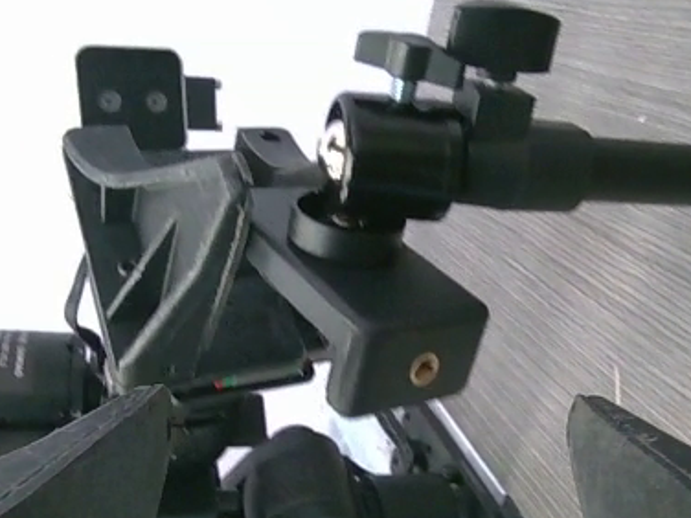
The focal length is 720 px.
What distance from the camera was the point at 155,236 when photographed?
8.76 inches

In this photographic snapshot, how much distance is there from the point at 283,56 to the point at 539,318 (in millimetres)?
337

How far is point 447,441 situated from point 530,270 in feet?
0.442

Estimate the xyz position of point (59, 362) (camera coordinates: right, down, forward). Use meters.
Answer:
(-0.112, 0.041, 0.286)

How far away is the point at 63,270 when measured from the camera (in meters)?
0.626

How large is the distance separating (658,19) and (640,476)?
0.277 meters

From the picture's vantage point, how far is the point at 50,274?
62.4cm

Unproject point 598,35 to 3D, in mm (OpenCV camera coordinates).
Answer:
(127, -112, 366)

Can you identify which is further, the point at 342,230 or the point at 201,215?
the point at 201,215

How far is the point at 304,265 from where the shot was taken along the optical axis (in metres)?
0.157

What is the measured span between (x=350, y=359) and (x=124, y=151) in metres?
0.141

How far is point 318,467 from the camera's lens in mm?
389

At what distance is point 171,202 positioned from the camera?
20.4 cm

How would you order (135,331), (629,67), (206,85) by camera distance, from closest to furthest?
(135,331) → (206,85) → (629,67)

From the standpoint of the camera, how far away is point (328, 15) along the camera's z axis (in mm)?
611

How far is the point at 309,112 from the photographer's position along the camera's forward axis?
0.635 metres

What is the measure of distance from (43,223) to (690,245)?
0.503m

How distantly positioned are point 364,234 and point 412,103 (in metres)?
0.031

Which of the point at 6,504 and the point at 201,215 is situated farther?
the point at 201,215

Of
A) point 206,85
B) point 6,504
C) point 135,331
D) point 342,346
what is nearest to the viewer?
point 6,504

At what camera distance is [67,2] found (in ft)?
1.825

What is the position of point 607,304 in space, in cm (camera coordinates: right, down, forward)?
(12.5, 2.1, 33.8)
